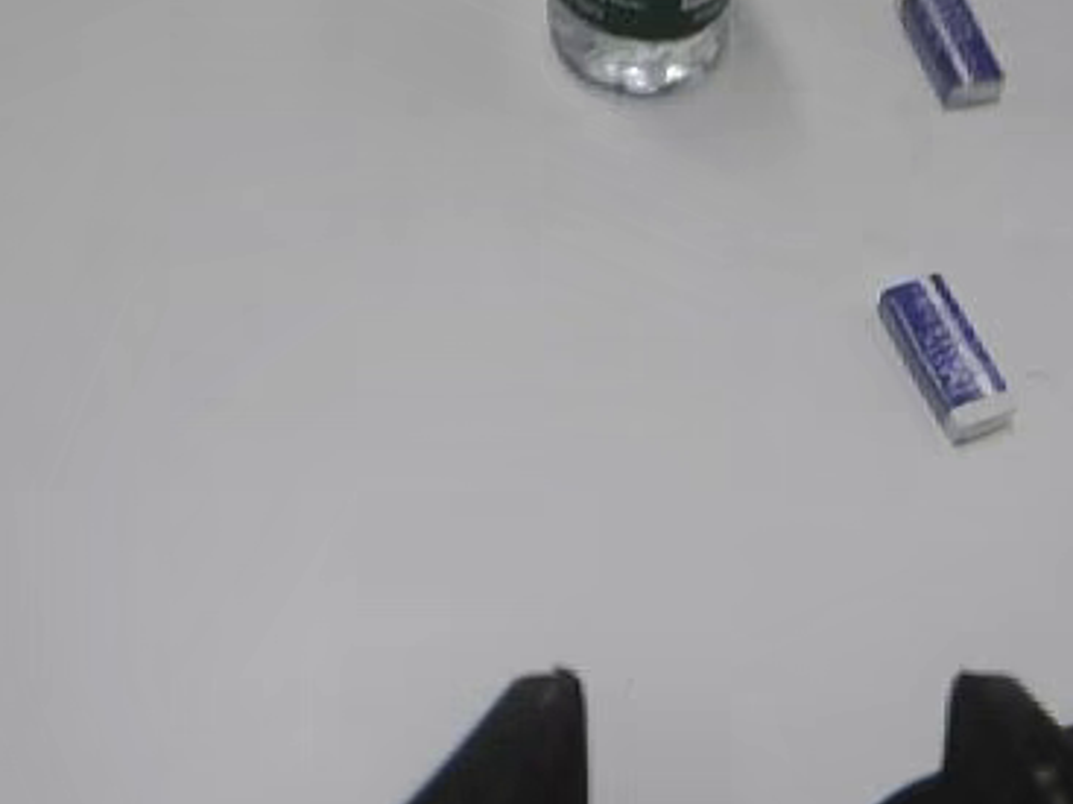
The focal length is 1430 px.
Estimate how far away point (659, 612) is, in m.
0.370
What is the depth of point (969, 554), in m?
0.392
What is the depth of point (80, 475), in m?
0.368
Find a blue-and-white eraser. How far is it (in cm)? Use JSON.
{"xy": [969, 393], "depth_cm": 40.7}
